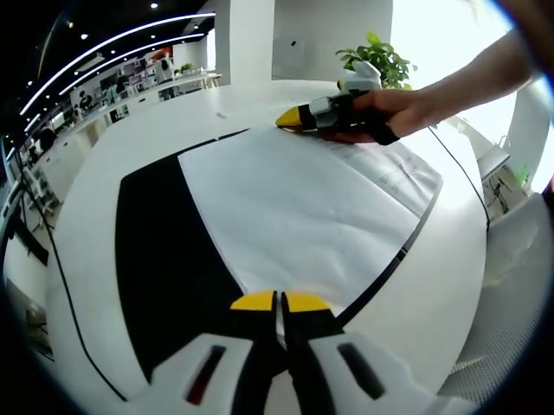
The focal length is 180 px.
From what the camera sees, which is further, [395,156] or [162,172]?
[395,156]

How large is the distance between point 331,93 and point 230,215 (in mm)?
790

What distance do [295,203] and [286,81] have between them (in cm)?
103.2

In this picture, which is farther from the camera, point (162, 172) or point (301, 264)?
point (162, 172)

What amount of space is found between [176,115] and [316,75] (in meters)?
2.858

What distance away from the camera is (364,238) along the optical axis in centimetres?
15.3

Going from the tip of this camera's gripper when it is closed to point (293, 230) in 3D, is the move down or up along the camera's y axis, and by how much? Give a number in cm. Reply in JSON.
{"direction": "up", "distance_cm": 3.8}

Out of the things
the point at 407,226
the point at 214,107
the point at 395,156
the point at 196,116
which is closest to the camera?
the point at 407,226

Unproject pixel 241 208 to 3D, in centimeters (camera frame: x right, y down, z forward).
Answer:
(-3.7, 0.1, 17.8)

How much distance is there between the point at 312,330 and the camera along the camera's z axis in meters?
0.067

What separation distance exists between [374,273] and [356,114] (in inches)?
8.44

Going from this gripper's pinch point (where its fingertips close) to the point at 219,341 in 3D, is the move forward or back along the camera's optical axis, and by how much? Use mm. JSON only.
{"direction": "back", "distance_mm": 61}

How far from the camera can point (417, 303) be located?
11.0cm

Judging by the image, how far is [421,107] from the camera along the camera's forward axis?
0.519 ft

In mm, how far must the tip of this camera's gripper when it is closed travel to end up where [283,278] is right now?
15

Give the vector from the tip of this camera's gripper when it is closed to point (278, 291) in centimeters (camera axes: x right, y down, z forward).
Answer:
(-0.4, 0.3, 0.7)

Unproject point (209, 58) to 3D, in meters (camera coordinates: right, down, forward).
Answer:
(-2.151, -4.618, 3.918)

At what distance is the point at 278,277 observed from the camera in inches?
5.14

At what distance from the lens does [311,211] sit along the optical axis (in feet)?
0.574

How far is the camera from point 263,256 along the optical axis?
143 millimetres

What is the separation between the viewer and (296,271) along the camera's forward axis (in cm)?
13.4

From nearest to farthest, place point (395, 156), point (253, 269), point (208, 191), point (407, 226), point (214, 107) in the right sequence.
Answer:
1. point (253, 269)
2. point (407, 226)
3. point (208, 191)
4. point (395, 156)
5. point (214, 107)

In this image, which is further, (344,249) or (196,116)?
(196,116)

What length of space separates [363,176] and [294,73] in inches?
133.06

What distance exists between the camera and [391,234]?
15.4 centimetres

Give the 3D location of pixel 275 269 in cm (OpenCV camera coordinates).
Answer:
(-0.3, 4.7, 13.5)
